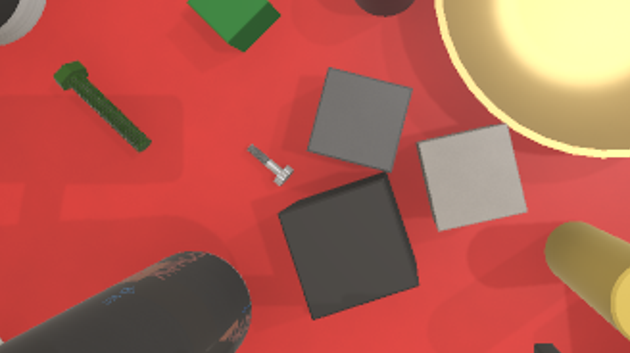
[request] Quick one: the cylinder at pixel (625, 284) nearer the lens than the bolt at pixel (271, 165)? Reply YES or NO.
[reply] YES
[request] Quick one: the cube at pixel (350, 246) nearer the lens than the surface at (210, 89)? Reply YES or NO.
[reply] YES
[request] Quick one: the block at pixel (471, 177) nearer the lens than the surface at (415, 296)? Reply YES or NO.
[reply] YES
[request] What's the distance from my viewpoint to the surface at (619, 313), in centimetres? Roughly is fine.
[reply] 15 centimetres
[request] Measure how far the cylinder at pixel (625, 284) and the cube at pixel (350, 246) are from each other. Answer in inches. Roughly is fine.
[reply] 4 inches
